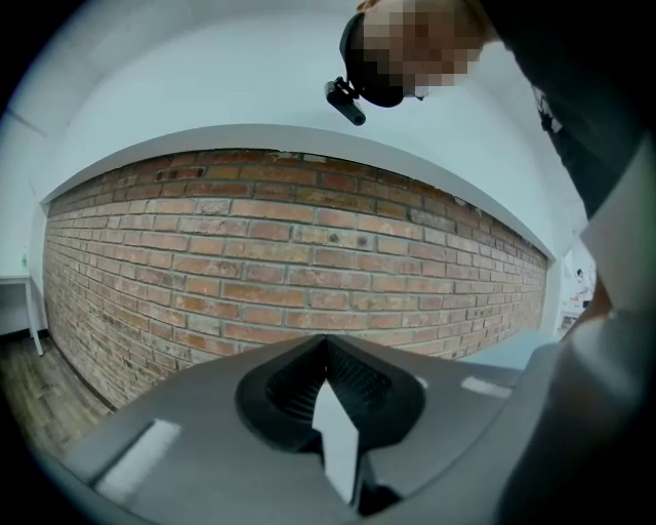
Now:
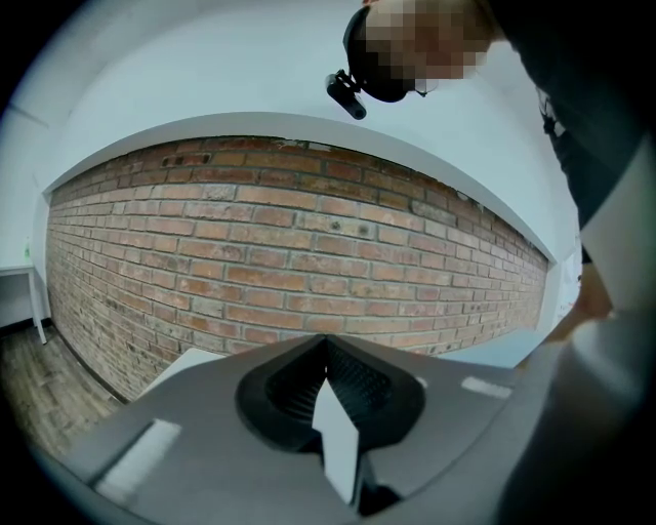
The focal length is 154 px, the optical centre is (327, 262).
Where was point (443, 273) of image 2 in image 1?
[445, 280]
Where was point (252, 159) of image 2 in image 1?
[246, 172]
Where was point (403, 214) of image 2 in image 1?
[402, 223]
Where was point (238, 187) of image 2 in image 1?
[232, 201]
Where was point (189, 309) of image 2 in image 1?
[185, 326]
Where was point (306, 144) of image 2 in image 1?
[301, 155]
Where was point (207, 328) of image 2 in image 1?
[204, 346]
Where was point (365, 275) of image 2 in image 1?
[366, 287]
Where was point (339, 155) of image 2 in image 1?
[335, 166]
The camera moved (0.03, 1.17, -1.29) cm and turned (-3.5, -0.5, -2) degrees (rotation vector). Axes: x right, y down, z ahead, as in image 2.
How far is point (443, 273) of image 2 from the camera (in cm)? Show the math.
In image 1: (445, 280)
Lens distortion: too large to triangulate
Depth ≈ 48.9 cm
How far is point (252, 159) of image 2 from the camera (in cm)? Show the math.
In image 1: (246, 172)
Lens distortion: too large to triangulate
Depth ≈ 38.0 cm
